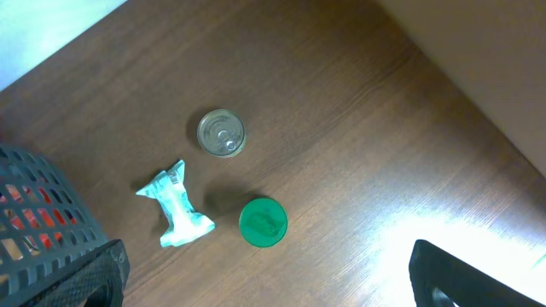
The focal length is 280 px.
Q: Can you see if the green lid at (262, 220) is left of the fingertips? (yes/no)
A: Yes
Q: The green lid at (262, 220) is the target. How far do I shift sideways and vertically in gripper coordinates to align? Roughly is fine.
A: Left 1 cm; down 17 cm.
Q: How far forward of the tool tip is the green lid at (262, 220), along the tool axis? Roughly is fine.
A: About 23 cm.
